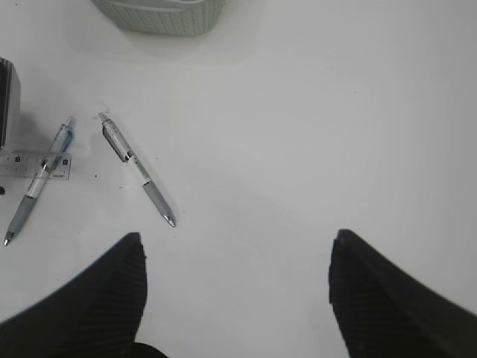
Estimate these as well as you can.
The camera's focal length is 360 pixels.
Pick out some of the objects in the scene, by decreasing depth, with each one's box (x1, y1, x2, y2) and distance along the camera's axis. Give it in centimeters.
gray and white pen: [4, 117, 75, 246], 40.6 cm
clear plastic ruler: [0, 151, 72, 180], 40.2 cm
gray and white pen: [99, 113, 176, 227], 40.2 cm

